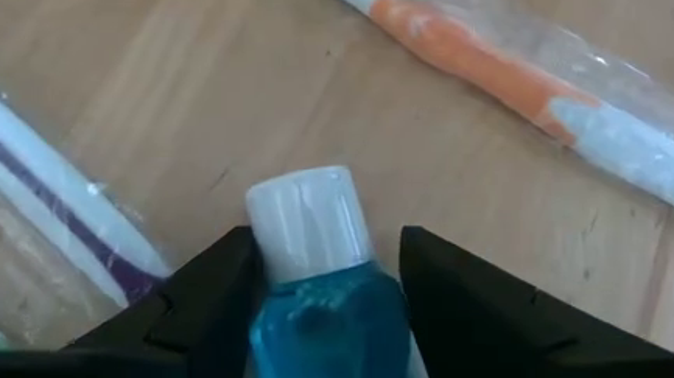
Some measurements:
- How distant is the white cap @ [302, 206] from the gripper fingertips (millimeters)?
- 18 mm.
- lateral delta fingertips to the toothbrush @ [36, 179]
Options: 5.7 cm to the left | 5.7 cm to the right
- 5.7 cm to the left
